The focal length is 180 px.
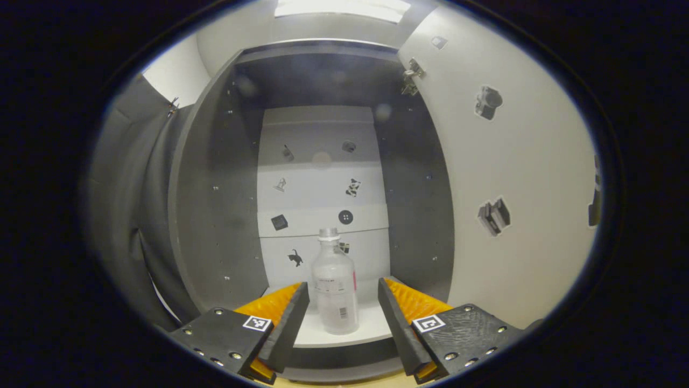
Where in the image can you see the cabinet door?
(517, 178)

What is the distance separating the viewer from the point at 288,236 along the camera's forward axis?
0.086 meters

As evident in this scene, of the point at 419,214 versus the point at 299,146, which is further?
the point at 299,146

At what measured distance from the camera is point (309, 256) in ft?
0.282

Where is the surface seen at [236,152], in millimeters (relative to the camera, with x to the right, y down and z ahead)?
(-45, -21, 61)

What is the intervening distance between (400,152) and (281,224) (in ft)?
0.238

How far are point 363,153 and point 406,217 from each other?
5.0cm

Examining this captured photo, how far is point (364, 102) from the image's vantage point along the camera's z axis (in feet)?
0.323

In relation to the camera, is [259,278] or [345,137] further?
[345,137]

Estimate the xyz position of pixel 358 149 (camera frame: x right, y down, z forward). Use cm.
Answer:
(0.9, -3.2, 9.8)

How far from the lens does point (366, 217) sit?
3.69 inches

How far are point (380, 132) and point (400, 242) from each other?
71 millimetres

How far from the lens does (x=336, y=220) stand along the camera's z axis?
91 millimetres

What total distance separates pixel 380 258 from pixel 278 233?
5.9cm

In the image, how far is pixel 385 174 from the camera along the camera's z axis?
9.5cm

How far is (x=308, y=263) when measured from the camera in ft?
0.280

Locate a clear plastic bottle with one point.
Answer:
(334, 283)

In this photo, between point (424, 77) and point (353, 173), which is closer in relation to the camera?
point (424, 77)

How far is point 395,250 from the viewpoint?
8.4 centimetres

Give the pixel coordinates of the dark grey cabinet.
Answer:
(215,178)
